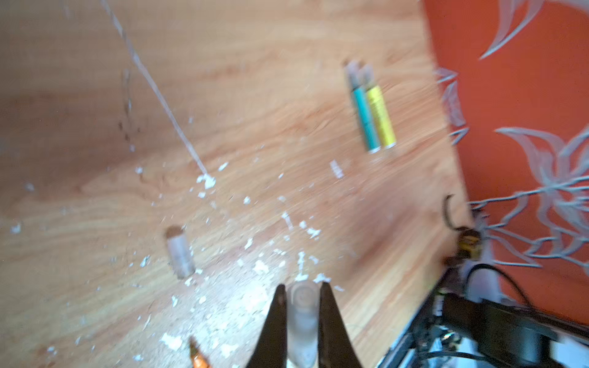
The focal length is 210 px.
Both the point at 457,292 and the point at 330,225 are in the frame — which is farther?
the point at 457,292

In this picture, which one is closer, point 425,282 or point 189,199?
point 189,199

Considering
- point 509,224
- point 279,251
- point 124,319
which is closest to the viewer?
point 124,319

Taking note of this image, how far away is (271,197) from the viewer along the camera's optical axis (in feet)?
0.81

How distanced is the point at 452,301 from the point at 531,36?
1.677 ft

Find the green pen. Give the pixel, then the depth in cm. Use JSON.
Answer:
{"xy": [363, 117], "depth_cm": 32.9}

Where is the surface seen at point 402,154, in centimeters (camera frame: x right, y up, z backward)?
(19.7, 4.0, -39.4)

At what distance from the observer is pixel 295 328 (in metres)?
0.08

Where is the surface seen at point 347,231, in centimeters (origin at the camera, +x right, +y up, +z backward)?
(7.1, -7.5, -30.9)

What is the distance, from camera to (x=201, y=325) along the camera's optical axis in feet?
0.66

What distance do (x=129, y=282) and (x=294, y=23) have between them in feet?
1.07

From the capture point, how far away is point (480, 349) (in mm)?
326

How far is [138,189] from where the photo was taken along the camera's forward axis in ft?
0.60

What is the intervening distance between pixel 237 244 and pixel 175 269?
0.195 feet

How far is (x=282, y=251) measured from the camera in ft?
0.82

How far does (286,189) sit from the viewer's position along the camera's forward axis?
260 mm

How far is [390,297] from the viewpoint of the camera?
1.154 feet

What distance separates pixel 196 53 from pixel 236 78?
4.3cm
